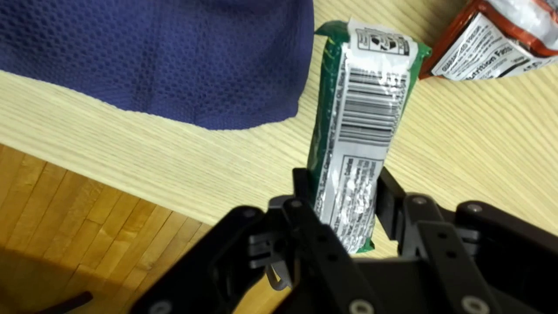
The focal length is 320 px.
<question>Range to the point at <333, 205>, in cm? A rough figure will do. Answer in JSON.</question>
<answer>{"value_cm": 15}</answer>
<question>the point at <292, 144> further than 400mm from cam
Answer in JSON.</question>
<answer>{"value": false}</answer>
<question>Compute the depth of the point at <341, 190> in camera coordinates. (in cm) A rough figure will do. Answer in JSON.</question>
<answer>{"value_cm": 15}</answer>
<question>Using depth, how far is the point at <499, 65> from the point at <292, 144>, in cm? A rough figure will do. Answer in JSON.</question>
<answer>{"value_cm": 16}</answer>
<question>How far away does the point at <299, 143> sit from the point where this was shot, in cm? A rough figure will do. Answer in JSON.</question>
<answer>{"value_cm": 27}</answer>
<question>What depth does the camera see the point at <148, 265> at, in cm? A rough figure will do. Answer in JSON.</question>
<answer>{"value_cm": 127}</answer>
